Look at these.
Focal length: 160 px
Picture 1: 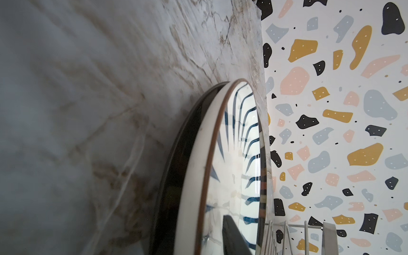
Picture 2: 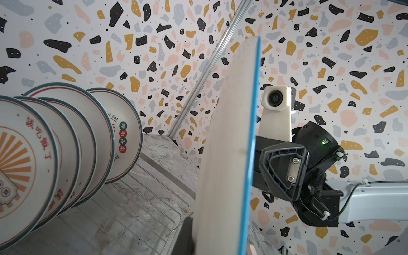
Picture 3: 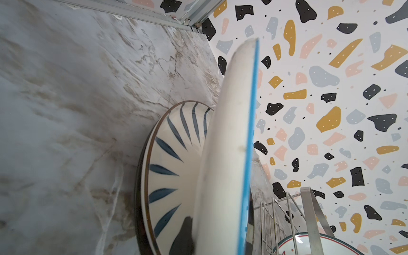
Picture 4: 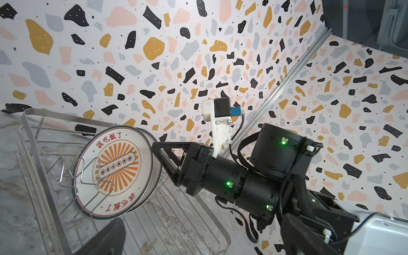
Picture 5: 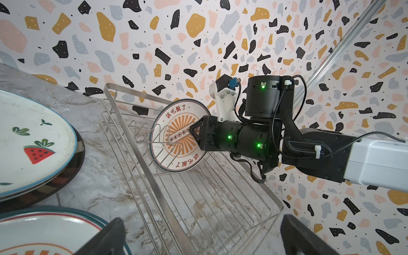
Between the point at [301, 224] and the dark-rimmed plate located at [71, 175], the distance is 304 mm.
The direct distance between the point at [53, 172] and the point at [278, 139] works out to 329 mm.
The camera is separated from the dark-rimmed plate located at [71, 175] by 243 mm.
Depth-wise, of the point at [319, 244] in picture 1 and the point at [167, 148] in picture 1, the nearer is the point at [167, 148] in picture 1.
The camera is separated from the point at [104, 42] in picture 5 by 456 mm.
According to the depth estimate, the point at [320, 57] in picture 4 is 831 mm from the camera.
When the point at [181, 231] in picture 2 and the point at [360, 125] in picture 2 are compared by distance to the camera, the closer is the point at [181, 231] in picture 2.
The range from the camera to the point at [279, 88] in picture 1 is 396 mm.
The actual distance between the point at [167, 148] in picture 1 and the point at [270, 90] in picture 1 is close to 364 mm.
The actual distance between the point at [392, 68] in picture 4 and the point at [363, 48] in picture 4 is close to 139 mm.
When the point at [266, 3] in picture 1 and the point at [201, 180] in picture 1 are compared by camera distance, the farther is the point at [266, 3] in picture 1.
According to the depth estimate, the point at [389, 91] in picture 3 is 331 mm from the camera.
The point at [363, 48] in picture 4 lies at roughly 751 mm from the camera.
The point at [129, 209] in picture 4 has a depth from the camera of 286 mm.
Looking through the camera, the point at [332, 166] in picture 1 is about 377 mm away.
